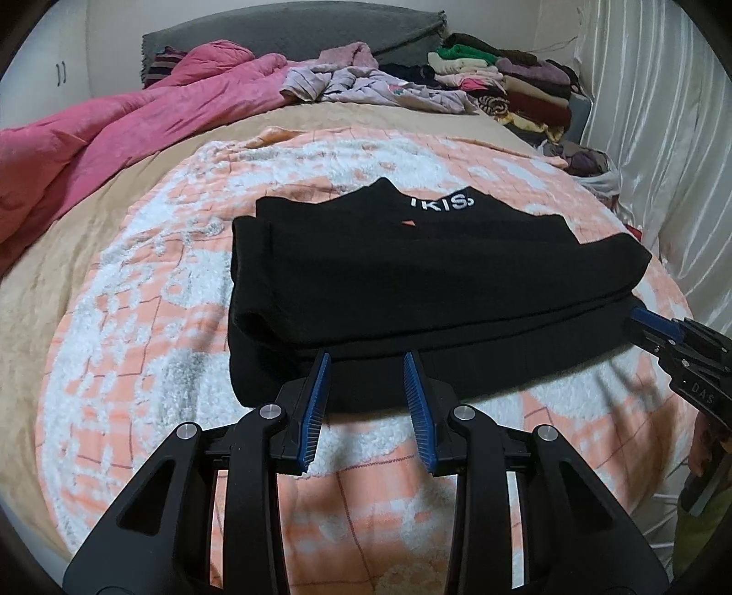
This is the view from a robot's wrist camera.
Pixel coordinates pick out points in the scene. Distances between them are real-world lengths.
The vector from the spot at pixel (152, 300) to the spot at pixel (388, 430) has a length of 22.8 centimetres.
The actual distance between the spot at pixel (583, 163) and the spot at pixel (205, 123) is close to 172.8 centimetres.
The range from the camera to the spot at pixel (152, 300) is 20.4 centimetres.
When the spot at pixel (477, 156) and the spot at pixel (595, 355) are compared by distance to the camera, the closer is the spot at pixel (595, 355).
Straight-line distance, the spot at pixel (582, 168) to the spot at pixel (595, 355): 151.7 centimetres.
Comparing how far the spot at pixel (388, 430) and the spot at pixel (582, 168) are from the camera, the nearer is the spot at pixel (388, 430).
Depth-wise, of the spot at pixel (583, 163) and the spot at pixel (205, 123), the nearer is the spot at pixel (205, 123).
